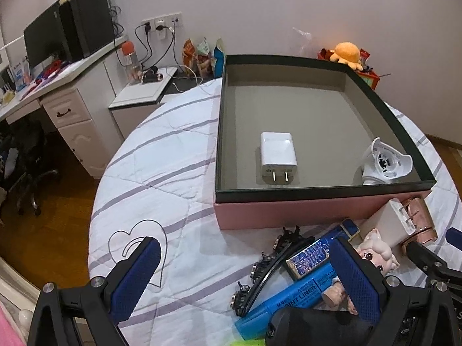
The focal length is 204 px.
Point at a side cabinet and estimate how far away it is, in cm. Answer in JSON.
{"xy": [146, 91], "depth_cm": 88.9}
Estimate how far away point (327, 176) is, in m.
0.22
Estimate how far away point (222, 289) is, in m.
0.15
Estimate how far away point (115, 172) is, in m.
0.22
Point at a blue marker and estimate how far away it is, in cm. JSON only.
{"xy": [290, 303], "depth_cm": 13.5}
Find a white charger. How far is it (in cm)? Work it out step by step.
Pixel: (278, 157)
Edges: (259, 157), (296, 157)
Apparent span = 296 - 259 = 37 px
True span ~ 3.8 cm
Depth = focal length * true span / apparent span = 204 * 3.8 / 37 = 21.0 cm
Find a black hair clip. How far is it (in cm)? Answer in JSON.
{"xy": [269, 271], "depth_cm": 15.2}
